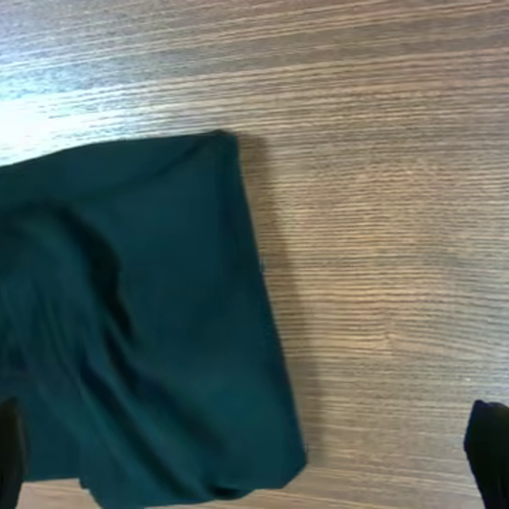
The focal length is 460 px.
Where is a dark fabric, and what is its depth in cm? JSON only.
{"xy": [43, 280], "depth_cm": 25.7}
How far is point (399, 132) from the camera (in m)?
0.217
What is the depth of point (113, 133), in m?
0.246
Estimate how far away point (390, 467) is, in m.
0.250
